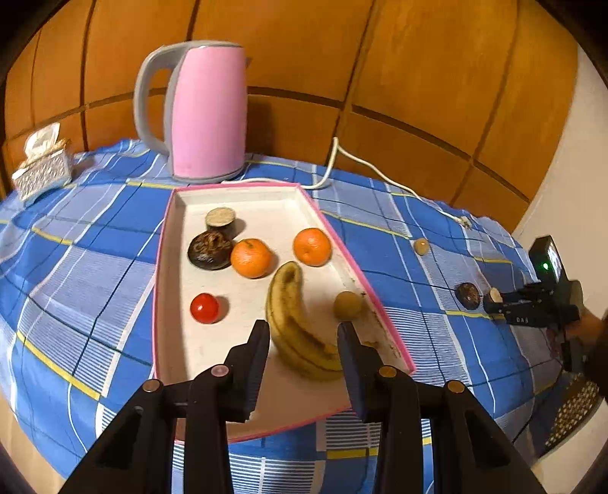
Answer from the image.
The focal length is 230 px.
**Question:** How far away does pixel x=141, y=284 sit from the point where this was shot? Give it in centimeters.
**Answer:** About 19.8 cm.

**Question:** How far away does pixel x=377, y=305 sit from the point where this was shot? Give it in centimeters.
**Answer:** About 20.6 cm.

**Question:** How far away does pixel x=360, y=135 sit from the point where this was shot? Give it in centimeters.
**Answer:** About 47.3 cm.

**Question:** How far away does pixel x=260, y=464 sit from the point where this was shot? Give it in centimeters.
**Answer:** About 11.6 cm.

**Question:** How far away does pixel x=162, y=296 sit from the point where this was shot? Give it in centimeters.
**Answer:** About 17.7 cm.

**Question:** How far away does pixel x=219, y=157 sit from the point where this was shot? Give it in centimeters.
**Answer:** About 33.1 cm.

